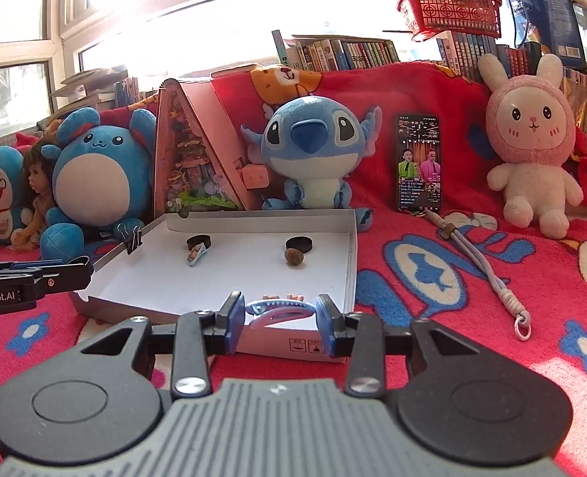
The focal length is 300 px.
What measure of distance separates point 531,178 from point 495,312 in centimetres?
25.7

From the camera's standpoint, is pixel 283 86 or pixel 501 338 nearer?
pixel 501 338

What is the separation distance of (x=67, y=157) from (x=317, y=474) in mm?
552

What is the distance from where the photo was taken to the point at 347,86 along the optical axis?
45.8 cm

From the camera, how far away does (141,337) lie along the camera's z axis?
73mm

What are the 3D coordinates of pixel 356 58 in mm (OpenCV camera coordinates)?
(122, -334, 479)

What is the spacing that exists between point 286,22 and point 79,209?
0.61 m

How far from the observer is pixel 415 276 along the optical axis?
29.9 centimetres

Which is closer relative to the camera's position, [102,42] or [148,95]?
[148,95]

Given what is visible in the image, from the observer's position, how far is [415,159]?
448 millimetres

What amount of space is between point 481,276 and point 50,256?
0.57m

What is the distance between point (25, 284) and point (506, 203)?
546 millimetres

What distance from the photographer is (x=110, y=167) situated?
0.40 metres

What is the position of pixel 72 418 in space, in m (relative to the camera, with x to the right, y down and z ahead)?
(-0.041, 0.035, 0.037)

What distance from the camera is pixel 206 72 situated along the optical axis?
0.64m

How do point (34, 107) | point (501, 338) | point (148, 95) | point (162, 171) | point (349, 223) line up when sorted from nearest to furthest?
point (501, 338), point (349, 223), point (162, 171), point (148, 95), point (34, 107)

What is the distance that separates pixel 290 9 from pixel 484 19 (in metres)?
0.45

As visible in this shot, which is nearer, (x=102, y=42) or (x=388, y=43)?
(x=388, y=43)

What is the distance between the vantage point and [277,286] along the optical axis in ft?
1.02

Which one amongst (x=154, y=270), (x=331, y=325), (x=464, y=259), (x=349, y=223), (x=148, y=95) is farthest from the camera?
(x=148, y=95)

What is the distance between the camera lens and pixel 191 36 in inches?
24.60

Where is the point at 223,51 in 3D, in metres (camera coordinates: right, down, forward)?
(-0.171, -0.470, 0.634)

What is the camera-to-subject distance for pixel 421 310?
255 millimetres
